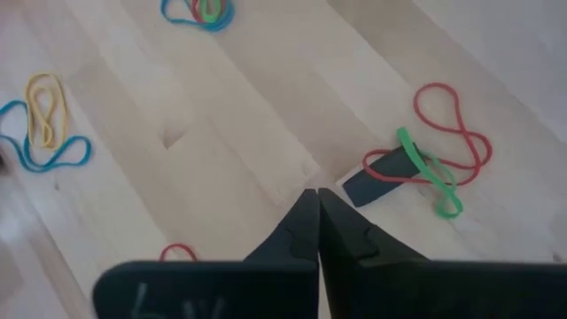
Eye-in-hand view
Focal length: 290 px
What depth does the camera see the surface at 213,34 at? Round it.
~26 cm

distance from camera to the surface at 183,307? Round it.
~4 cm

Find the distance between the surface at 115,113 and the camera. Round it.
~27 cm

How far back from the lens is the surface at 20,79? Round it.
~29 cm

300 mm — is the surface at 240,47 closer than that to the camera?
yep

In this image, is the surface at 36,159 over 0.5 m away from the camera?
nope

